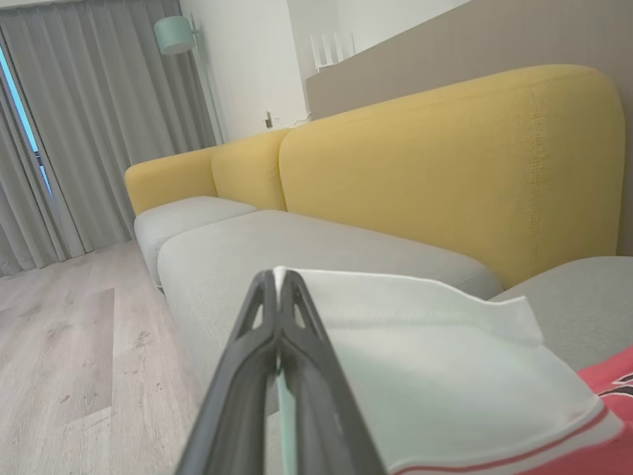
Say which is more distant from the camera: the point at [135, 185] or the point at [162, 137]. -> point at [162, 137]
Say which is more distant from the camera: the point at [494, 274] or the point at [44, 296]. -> point at [44, 296]
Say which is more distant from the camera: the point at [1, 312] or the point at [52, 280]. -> point at [52, 280]
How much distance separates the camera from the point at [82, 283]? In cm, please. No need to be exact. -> 219
